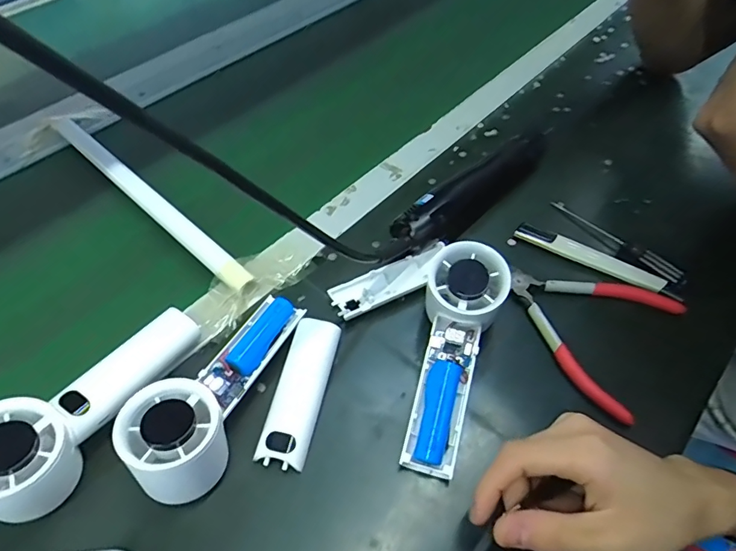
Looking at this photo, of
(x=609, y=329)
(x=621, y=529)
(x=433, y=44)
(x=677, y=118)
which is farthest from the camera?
(x=433, y=44)

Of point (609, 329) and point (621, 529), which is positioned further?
point (609, 329)

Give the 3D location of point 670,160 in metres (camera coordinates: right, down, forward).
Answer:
(0.311, -0.119, 0.491)

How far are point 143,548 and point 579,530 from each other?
10.15 inches

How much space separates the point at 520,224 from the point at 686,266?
0.471 feet

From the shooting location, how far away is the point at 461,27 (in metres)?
1.234

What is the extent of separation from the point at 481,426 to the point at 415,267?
140mm

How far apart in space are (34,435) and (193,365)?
0.111 meters

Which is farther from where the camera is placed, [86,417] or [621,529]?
[86,417]

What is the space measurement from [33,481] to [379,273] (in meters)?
0.264

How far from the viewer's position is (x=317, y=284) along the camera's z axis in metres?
0.405

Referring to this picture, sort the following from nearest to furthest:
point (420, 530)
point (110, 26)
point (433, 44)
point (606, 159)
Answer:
point (420, 530) < point (606, 159) < point (433, 44) < point (110, 26)

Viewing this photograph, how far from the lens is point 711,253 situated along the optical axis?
1.357ft

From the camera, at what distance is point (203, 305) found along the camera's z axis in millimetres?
393

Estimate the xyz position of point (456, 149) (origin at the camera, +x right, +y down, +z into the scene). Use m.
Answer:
(0.095, -0.135, 0.510)

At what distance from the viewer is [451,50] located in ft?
4.448

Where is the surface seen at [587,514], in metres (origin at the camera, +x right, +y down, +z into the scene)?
(0.114, 0.124, 0.248)

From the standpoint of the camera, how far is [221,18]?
1744 mm

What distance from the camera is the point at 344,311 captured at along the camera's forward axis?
0.382m

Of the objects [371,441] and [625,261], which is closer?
[371,441]

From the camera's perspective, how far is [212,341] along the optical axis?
0.374 metres

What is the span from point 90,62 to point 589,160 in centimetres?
169.8

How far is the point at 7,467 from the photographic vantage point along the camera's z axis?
0.266m
